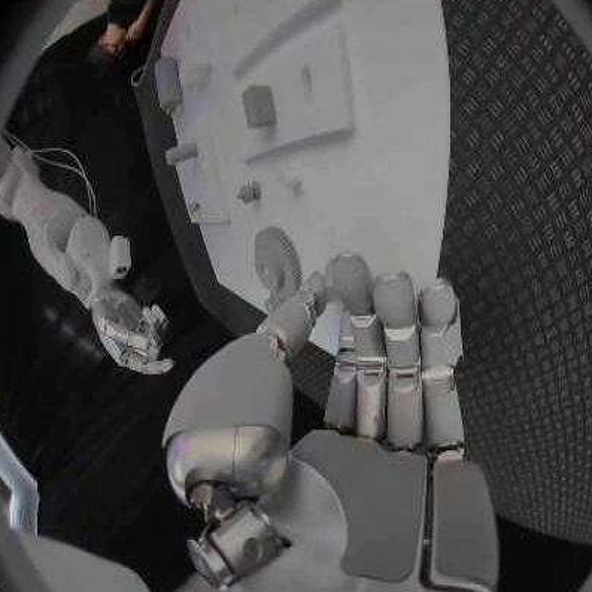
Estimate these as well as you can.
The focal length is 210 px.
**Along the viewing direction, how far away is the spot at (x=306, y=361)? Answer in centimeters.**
26.7

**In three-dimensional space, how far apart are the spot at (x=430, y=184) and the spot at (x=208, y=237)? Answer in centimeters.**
34.4

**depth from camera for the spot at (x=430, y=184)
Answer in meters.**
0.083

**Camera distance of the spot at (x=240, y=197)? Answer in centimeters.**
17.4

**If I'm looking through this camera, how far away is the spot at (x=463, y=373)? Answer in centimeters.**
10.7

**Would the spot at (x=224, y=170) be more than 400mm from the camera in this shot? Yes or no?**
no

